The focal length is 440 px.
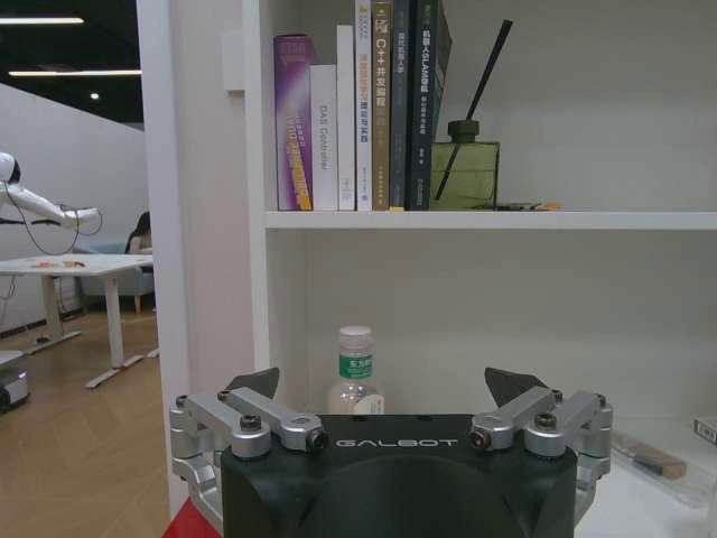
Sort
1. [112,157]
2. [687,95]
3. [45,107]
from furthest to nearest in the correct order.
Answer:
[112,157] → [45,107] → [687,95]

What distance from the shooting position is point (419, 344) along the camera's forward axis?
747 mm

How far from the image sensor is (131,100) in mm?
5722

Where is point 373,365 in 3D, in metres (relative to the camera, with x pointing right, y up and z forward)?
(0.022, -0.156, 0.757)

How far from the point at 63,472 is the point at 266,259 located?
2.02 metres

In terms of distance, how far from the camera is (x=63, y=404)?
8.328 ft

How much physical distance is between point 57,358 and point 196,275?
331.0 cm

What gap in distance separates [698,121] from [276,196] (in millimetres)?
654

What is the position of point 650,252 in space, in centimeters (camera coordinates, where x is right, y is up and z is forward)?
(46.7, 3.6, 70.5)

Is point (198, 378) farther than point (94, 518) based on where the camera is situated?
No

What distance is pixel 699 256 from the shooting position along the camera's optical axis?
70.2cm

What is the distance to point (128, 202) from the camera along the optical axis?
5200 millimetres

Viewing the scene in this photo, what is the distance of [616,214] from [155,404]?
8.563 ft

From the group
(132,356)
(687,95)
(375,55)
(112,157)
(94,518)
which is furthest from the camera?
(112,157)

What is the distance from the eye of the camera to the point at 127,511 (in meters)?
1.64

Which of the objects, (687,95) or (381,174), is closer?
(381,174)

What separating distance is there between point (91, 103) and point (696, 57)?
6441 mm

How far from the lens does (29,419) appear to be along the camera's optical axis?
2.35 meters

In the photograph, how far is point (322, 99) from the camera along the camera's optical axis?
521mm

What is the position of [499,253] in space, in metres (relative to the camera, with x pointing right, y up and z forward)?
(0.226, 0.034, 0.719)

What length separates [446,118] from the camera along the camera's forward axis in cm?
69.3

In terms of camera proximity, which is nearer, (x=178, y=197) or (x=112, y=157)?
(x=178, y=197)

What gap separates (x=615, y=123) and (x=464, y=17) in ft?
0.94
